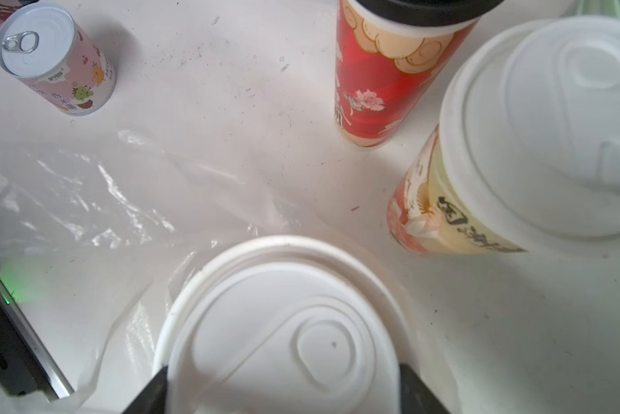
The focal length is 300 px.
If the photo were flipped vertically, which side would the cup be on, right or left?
right
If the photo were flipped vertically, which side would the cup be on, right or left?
right
